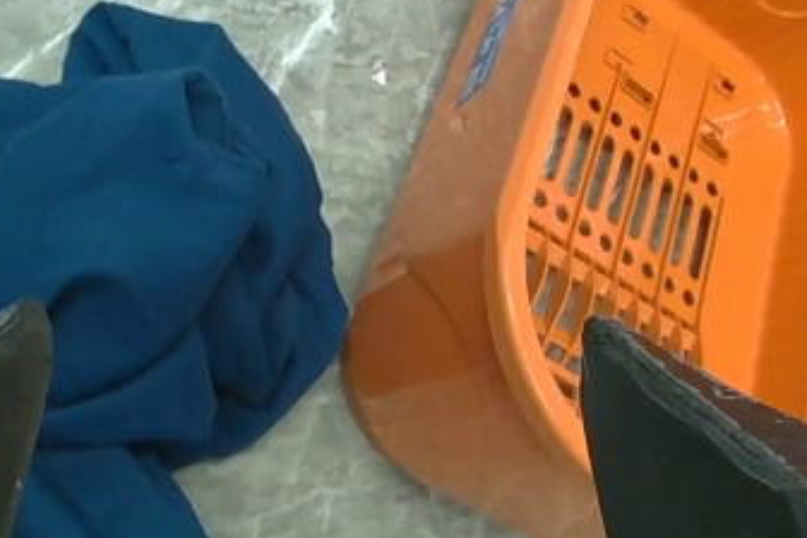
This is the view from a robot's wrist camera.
Current distance from fingertips to the blue cloth near (x=138, y=193)? Measure in mm. No need to be exact. Leave out the unit.
173
